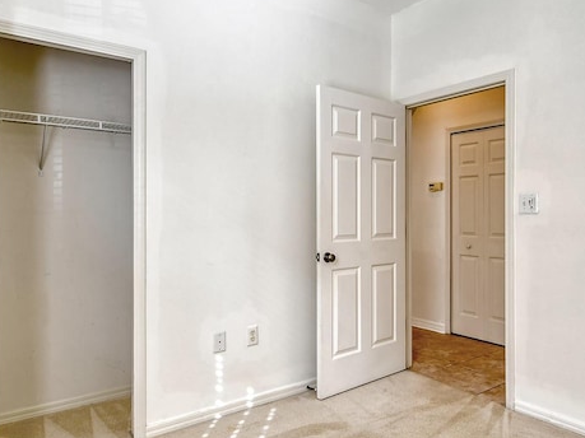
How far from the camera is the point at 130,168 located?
3.10 m

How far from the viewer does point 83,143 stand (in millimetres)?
2950

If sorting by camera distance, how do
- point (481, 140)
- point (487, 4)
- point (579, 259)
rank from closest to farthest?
1. point (579, 259)
2. point (487, 4)
3. point (481, 140)

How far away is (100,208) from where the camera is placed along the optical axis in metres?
3.02

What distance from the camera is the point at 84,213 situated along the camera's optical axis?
2.97 meters

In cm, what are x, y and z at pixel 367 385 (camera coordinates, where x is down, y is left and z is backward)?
(114, -52, -312)

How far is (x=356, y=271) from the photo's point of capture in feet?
10.1

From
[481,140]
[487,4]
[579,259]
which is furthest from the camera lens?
[481,140]

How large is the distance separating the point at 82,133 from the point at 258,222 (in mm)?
1226

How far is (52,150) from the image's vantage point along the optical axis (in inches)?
113

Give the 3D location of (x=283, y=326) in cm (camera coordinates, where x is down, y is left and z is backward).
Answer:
(70, 5, -300)

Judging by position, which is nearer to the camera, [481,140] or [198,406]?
[198,406]

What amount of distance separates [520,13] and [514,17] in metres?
0.04

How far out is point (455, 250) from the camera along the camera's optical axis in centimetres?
454

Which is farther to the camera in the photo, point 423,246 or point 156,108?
point 423,246

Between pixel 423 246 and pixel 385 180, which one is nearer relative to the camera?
pixel 385 180

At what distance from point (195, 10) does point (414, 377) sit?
2.79 metres

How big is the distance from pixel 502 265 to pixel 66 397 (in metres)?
3.60

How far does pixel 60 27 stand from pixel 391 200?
2230 millimetres

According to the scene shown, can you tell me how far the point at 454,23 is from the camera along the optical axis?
10.1 ft

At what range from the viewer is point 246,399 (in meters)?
2.82

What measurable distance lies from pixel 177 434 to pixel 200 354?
1.39 feet

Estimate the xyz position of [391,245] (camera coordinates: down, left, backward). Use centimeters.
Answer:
(19, -72, -329)
